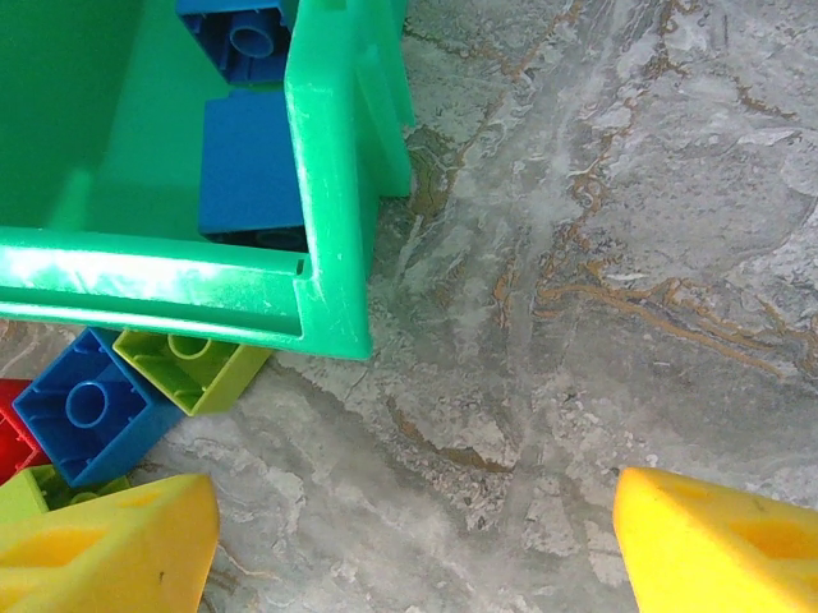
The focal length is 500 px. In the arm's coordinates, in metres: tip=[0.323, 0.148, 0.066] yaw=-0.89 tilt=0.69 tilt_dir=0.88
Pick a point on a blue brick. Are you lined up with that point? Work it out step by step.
Blue brick: pixel (95, 415)
Going straight down, the gripper lands at: (444, 471)
Gap right in the image ≈ -0.098 m
Gap up in the image ≈ 0.017 m
Image right, in the arm's axes = (cos(yaw), sin(yaw)) = (cos(-0.89), sin(-0.89)) = (0.629, -0.777)
Image up, in the arm's axes = (-sin(yaw), cos(yaw)) = (0.777, 0.629)
Move = gap right × image right + gap up × image up = -0.098 × (0.629, -0.777) + 0.017 × (0.777, 0.629) = (-0.048, 0.087) m
Target = tip + move = (0.323, 0.148) + (-0.048, 0.087) = (0.275, 0.235) m
Distance to move = √((-0.048)² + 0.087²) = 0.099 m
Lined up (within 0.02 m)? 0.099 ≥ 0.02, so no
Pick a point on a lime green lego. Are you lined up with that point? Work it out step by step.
Lime green lego: pixel (200, 373)
Going straight down, the gripper lands at: (444, 471)
Gap right in the image ≈ -0.066 m
Gap up in the image ≈ 0.029 m
Image right, in the arm's axes = (cos(yaw), sin(yaw)) = (cos(-0.89), sin(-0.89)) = (0.629, -0.777)
Image up, in the arm's axes = (-sin(yaw), cos(yaw)) = (0.777, 0.629)
Move = gap right × image right + gap up × image up = -0.066 × (0.629, -0.777) + 0.029 × (0.777, 0.629) = (-0.019, 0.070) m
Target = tip + move = (0.323, 0.148) + (-0.019, 0.070) = (0.304, 0.218) m
Distance to move = √((-0.019)² + 0.070²) = 0.073 m
Lined up (within 0.02 m)? 0.073 ≥ 0.02, so no
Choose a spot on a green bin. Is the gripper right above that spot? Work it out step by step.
Green bin: pixel (109, 83)
Going straight down, the gripper lands at: (444, 471)
Gap right in the image ≈ -0.109 m
Gap up in the image ≈ 0.131 m
Image right, in the arm's axes = (cos(yaw), sin(yaw)) = (cos(-0.89), sin(-0.89)) = (0.629, -0.777)
Image up, in the arm's axes = (-sin(yaw), cos(yaw)) = (0.777, 0.629)
Move = gap right × image right + gap up × image up = -0.109 × (0.629, -0.777) + 0.131 × (0.777, 0.629) = (0.033, 0.167) m
Target = tip + move = (0.323, 0.148) + (0.033, 0.167) = (0.356, 0.315) m
Distance to move = √(0.033² + 0.167²) = 0.170 m
Lined up (within 0.02 m)? 0.170 ≥ 0.02, so no
